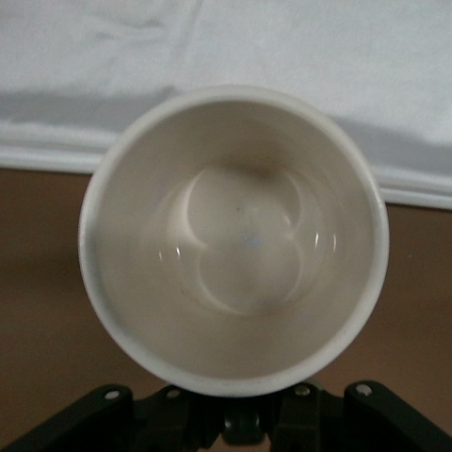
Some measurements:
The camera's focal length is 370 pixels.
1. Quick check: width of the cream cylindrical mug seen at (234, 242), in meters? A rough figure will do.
~0.09 m
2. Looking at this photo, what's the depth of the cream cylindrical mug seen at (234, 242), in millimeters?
~183 mm
